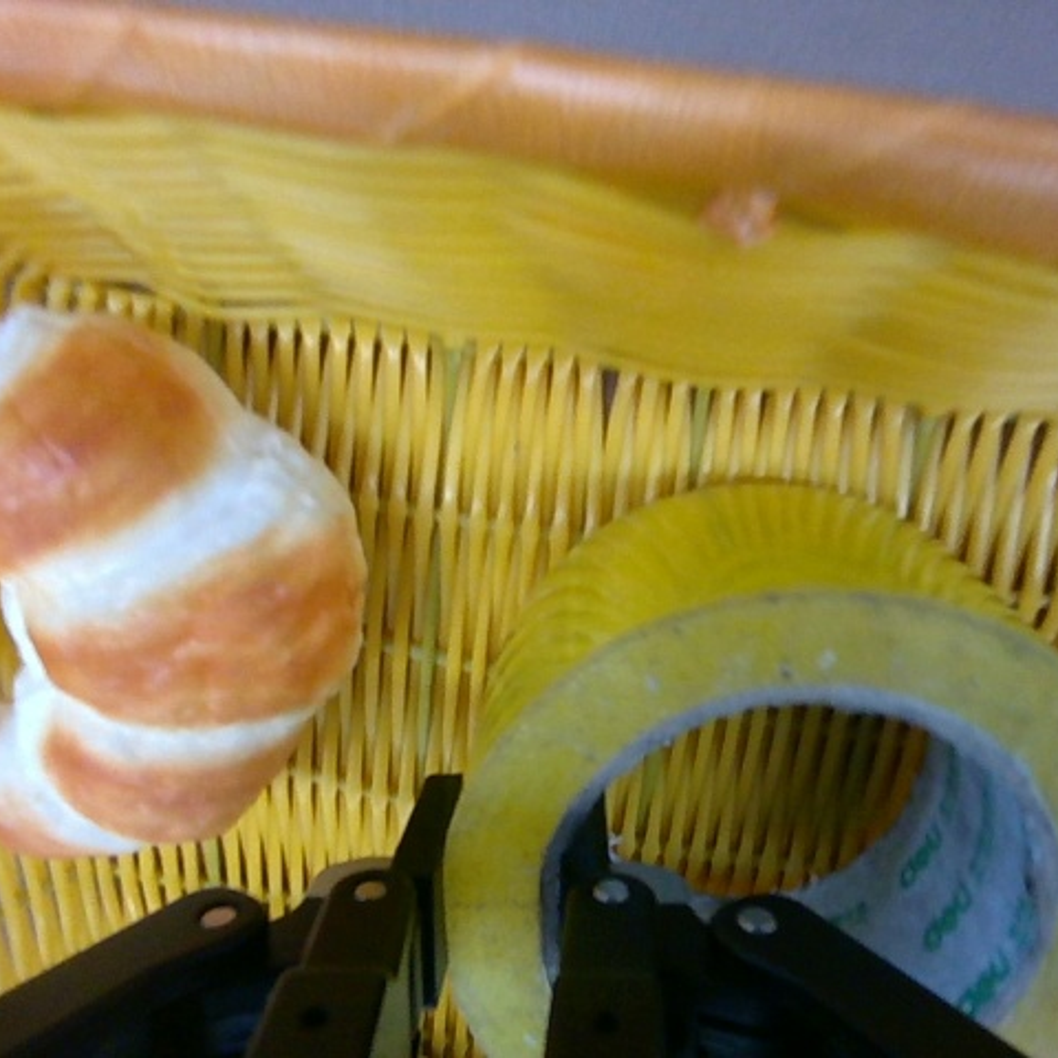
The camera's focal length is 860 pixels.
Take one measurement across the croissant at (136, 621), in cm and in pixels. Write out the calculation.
Physical span ~ 9.0 cm
Opposite edges: (60, 314), (190, 838)
Apparent span = sqrt((190 - 60)**2 + (838 - 314)**2) = 540 px
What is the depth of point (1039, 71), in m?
0.14
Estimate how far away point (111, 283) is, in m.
0.15
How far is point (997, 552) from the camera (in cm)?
16.3
